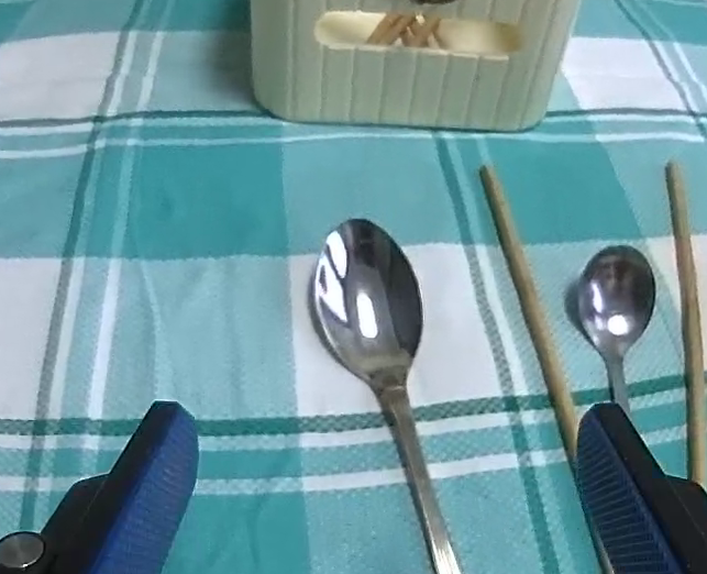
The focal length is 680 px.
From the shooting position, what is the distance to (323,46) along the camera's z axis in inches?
11.66

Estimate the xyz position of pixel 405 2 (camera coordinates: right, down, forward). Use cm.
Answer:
(2.2, -12.3, 27.6)

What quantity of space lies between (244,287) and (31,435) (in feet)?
0.335

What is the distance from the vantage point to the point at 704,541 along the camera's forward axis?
0.078 metres

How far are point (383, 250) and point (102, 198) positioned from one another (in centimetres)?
13.3

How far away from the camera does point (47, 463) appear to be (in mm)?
216

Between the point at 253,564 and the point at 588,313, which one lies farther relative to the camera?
the point at 588,313

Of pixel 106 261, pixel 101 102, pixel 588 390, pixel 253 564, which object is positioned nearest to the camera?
pixel 253 564

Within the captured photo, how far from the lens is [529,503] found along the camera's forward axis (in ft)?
0.721

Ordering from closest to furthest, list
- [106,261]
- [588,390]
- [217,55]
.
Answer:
[588,390]
[106,261]
[217,55]

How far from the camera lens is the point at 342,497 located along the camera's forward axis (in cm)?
21.9

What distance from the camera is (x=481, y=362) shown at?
252 mm

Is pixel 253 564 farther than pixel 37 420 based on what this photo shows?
No

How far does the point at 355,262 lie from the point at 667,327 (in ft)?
0.454

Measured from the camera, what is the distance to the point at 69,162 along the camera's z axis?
305 millimetres

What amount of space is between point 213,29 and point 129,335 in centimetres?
21.5

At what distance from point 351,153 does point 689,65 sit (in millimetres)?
257

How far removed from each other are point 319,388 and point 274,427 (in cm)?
2.3

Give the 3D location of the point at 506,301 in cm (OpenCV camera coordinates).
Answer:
(6.2, 0.6, 27.3)

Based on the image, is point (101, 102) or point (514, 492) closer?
point (514, 492)

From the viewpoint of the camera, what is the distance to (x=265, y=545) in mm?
207

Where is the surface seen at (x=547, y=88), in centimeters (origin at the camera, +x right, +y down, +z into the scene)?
(9.8, -10.0, 32.4)

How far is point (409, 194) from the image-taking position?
0.305 m
